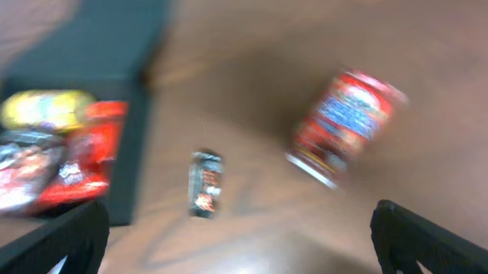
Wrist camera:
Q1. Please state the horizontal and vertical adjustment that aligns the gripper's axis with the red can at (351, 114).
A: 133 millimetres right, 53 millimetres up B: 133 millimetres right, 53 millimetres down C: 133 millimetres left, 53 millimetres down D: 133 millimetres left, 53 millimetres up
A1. B

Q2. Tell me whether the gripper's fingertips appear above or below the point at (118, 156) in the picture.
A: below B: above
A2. A

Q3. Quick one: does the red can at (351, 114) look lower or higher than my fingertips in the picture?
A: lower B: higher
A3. B

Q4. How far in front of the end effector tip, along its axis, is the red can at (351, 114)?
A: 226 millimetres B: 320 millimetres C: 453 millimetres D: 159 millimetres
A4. A

